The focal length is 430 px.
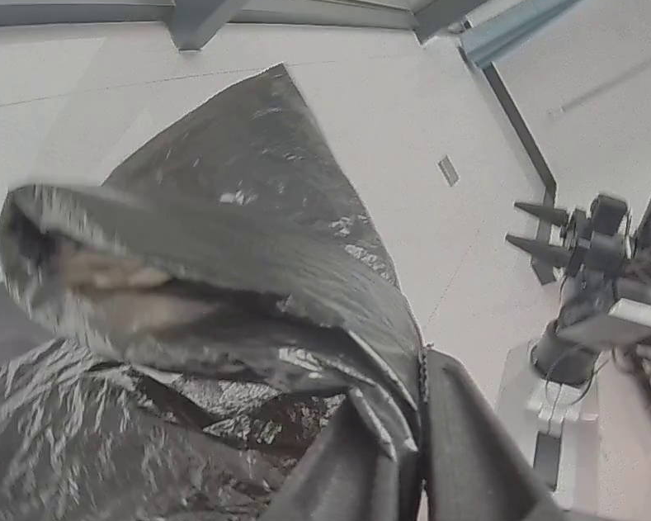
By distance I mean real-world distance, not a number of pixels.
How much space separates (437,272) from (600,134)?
81.60 inches

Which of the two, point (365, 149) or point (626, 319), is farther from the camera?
point (365, 149)

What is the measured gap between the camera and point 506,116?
268.6 centimetres

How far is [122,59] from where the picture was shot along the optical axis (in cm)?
69.1

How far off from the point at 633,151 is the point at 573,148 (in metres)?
0.43

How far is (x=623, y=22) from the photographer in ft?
6.55

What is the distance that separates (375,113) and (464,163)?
0.64 meters

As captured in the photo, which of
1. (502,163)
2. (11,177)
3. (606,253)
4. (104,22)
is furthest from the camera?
(502,163)

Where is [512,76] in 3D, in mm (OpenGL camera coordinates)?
(1270, 1220, -2548)

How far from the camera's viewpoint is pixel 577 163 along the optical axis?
262.1 cm

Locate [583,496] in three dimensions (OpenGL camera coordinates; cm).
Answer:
(28.1, -29.4, -43.5)

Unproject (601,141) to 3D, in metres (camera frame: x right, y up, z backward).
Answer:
(1.865, 0.732, -2.458)

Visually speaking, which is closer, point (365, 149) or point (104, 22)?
point (104, 22)

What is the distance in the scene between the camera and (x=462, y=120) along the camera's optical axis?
1.96 metres

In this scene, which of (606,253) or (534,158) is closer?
(606,253)

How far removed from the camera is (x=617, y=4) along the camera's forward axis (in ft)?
6.42

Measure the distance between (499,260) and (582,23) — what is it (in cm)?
178.8

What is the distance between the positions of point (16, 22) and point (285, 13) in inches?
27.35

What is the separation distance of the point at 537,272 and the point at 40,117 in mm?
2075

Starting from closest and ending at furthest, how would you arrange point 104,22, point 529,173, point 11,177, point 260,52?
point 11,177 < point 104,22 < point 260,52 < point 529,173

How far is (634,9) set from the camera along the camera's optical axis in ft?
6.29

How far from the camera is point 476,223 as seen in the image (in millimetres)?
1659

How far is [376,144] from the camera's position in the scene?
1.26m
